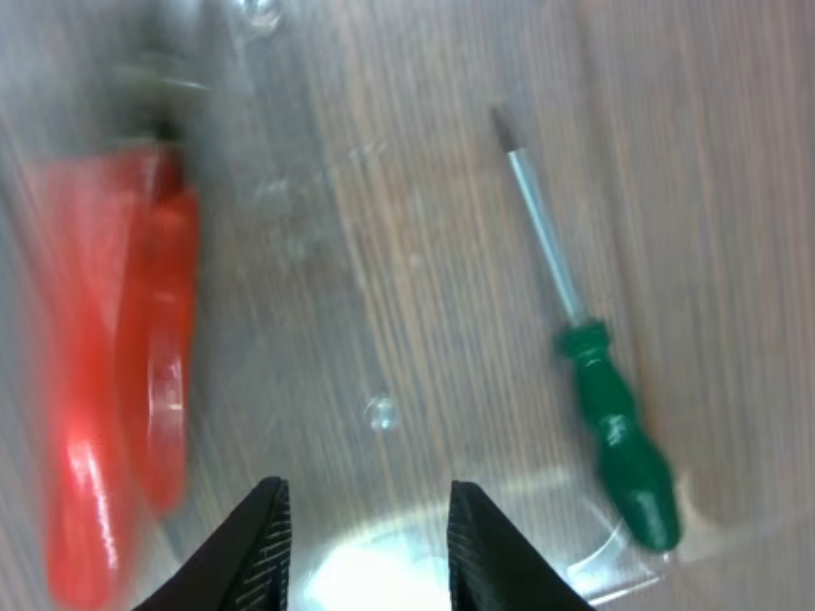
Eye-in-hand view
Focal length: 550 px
Advance the TCP 15 cm along its approach direction: would it remain short of the green-handled screwdriver?
Answer:
nope
The gripper needs to line up with the green-handled screwdriver; what side-to-side move does that take? (in cm)
Answer:
right: 8 cm
